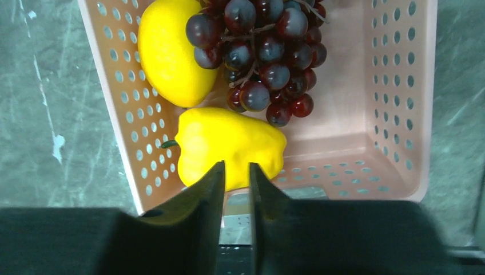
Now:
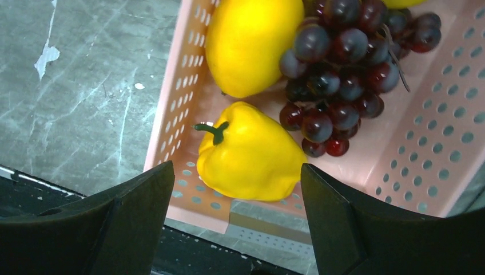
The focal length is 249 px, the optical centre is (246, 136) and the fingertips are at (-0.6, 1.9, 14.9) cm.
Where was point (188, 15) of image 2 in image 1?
[102, 63]
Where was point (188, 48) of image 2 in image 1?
[123, 86]
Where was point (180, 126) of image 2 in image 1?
[163, 151]
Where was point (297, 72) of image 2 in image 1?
[209, 60]
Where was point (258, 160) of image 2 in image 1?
[221, 148]
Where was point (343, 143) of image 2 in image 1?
[305, 100]
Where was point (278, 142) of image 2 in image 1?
[234, 126]
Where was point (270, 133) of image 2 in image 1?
[220, 122]
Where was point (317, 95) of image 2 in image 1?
[239, 69]
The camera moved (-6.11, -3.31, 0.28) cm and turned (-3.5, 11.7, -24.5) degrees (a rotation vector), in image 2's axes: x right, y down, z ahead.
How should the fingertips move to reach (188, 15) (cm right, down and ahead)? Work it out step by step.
Same point in image 1: (102, 63)
Lens distortion: small
Without the rotation = (102, 63) rotated by (3.5, -11.7, 24.5) degrees = (78, -40)
Shift in x = 78 - 188 = -110 px
Pixels from centre = 78 - 246 = -168 px
Depth = (focal length * move right - pixels from centre * move ahead) / shift = (249 * (-6.11) - (-168) * 0.28) / (-110) = (-1521.39 - (-47.04)) / (-110) = -1474.35 / (-110) = 13.4 cm
Right of the camera = (x - centre x) * depth / focal length = (188 - 246) * 13.4 / 249 = -3.1 cm
Down from the camera = (y - centre y) * depth / focal length = (15 - 136) * 13.4 / 249 = -6.5 cm
From the fingertips = (right, down, depth) - fingertips = (-3.1, -6.5, 13.4) - (-0.6, 1.9, 14.9) = (-2.5, -8.4, -1.5) cm
Would closing now pinch that exact spot? no
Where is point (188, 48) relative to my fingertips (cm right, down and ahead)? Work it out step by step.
Same point in image 1: (123, 86)
Lens distortion: small
Without the rotation = (123, 86) rotated by (3.5, -11.7, 24.5) degrees = (92, -2)
Shift in x = 92 - 188 = -96 px
Pixels from centre = 92 - 246 = -154 px
Depth = (focal length * move right - pixels from centre * move ahead) / shift = (249 * (-6.11) - (-154) * 0.28) / (-96) = (-1521.39 - (-43.12)) / (-96) = -1478.27 / (-96) = 15.4 cm
Right of the camera = (x - centre x) * depth / focal length = (188 - 246) * 15.4 / 249 = -3.6 cm
Down from the camera = (y - centre y) * depth / focal length = (48 - 136) * 15.4 / 249 = -5.4 cm
From the fingertips = (right, down, depth) - fingertips = (-3.6, -5.4, 15.4) - (-0.6, 1.9, 14.9) = (-3.0, -7.3, 0.5) cm
Would closing now pinch that exact spot? no
